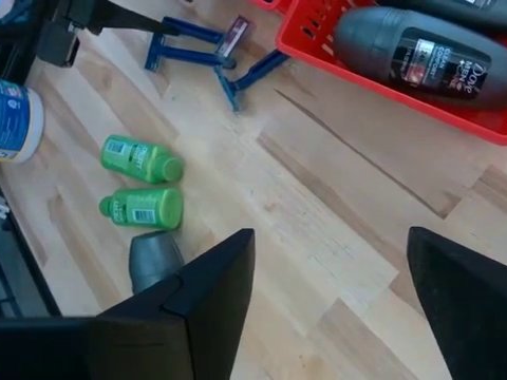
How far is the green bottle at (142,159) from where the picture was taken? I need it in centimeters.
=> 31.7 cm
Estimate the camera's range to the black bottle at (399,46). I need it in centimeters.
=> 19.2 cm
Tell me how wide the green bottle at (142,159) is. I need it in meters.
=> 0.035 m
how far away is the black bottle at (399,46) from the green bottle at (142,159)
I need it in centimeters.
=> 24.5 cm
